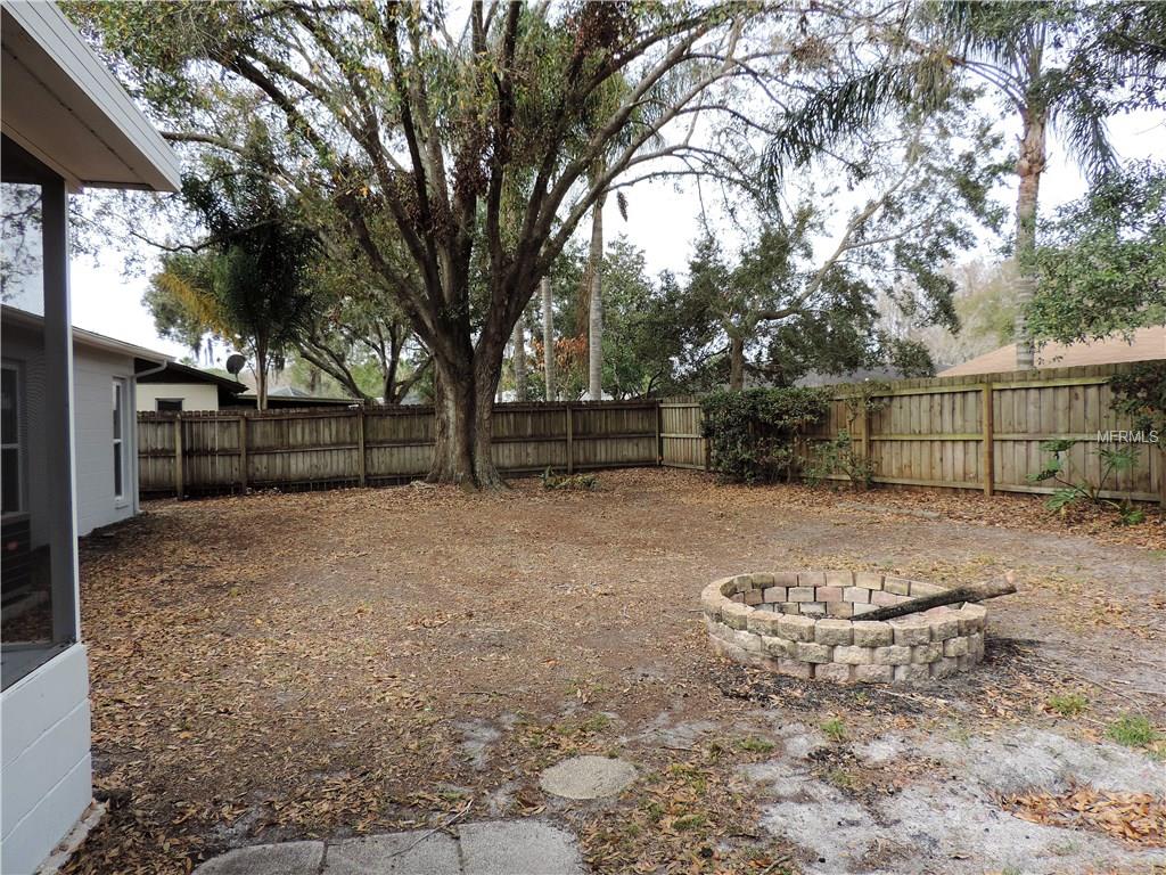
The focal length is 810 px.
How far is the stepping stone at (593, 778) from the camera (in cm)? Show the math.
Edges: (539, 777), (636, 777)
Real span ≈ 39.0 cm
Span in pixels = 636 - 539 = 97 px
Depth = focal length × real span / span in pixels = 810 × 39.0 / 97 = 325.7 cm
